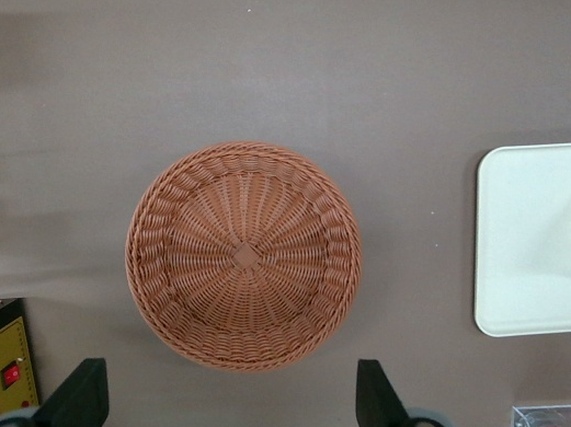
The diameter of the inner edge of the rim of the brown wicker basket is 273mm.
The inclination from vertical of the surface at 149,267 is 29°.
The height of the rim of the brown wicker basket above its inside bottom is 48mm.
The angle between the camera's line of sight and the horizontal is 82°.
